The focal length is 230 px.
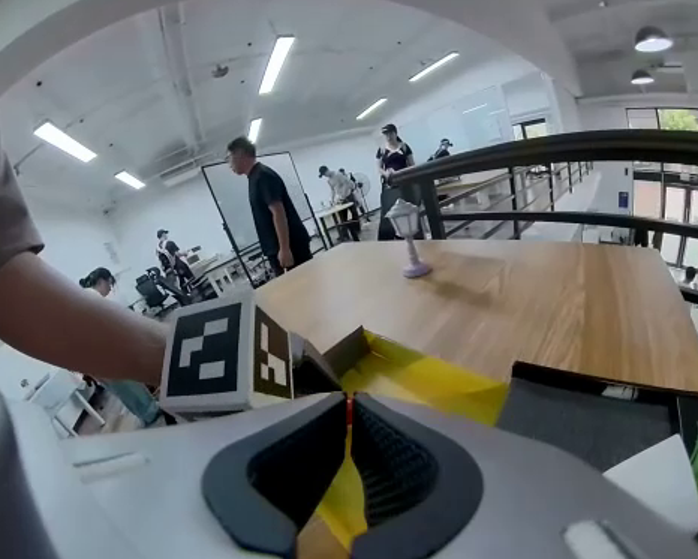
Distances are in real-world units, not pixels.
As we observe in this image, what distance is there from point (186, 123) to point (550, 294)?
566.3 centimetres

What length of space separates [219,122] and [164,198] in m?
2.37

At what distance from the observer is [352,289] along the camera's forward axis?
62.6 cm

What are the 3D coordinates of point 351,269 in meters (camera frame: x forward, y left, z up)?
(0.795, -0.008, 0.037)

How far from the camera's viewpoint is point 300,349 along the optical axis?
0.24 m

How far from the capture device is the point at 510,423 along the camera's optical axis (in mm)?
135

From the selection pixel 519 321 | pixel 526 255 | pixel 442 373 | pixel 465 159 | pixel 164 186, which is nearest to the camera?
pixel 442 373

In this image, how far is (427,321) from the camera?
1.291 feet

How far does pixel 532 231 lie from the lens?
80.08 inches

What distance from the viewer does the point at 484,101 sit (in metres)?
3.74

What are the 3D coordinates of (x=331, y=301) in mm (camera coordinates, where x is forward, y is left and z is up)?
(604, 47, -60)

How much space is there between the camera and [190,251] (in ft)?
16.79

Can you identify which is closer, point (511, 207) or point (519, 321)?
point (519, 321)

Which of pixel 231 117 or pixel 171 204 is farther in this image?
pixel 171 204

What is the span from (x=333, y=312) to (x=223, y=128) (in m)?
5.74

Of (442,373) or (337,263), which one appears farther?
(337,263)

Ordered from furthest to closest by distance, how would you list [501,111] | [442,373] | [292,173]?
[501,111], [292,173], [442,373]

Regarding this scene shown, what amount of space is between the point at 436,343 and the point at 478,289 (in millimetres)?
173

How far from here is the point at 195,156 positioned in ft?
15.00

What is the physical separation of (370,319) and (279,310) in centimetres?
33.3

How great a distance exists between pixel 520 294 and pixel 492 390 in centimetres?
24.2

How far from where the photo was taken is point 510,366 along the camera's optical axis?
244mm

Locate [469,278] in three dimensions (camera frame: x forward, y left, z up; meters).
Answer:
(0.472, -0.271, 0.005)
